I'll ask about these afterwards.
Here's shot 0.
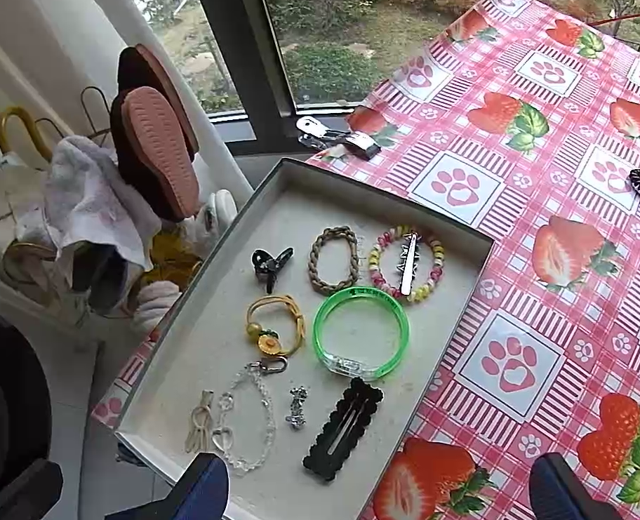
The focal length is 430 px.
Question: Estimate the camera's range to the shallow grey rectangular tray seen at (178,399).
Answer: 35.2 cm

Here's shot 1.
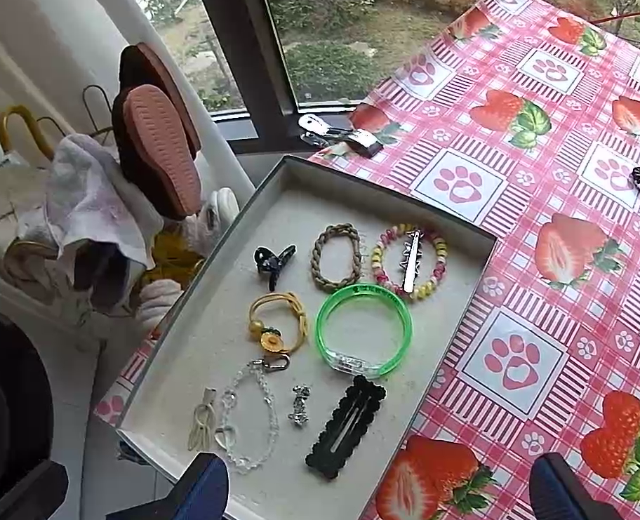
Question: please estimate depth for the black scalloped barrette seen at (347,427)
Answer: 31.3 cm

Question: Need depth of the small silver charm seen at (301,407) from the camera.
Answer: 32.6 cm

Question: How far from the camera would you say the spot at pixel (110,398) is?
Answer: 34.5 cm

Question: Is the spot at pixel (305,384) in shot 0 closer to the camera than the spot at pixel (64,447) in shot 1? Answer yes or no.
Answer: yes

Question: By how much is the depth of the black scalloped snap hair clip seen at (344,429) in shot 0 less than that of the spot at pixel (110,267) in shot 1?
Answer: 50.7 cm

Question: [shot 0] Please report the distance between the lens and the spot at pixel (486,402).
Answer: 30.8 cm

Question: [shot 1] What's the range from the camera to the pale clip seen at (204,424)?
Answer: 33.5 cm

